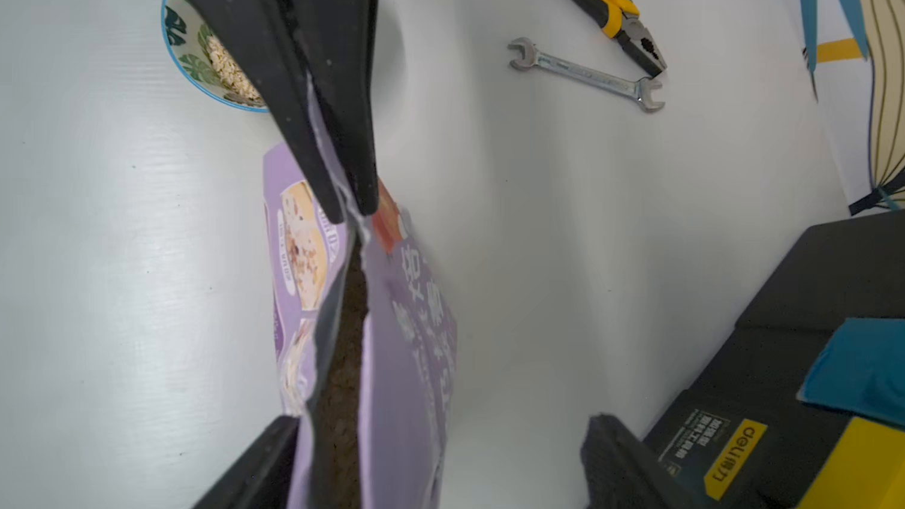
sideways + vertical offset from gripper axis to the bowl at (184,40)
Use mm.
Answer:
The in-plane displacement from the gripper axis to the bowl at (184,40) amounts to 167 millimeters to the left and 61 millimeters up.
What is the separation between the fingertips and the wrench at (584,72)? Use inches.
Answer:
The fingertips are 13.1 inches from the wrench at (584,72).
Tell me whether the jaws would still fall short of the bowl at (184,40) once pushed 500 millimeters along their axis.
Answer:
no
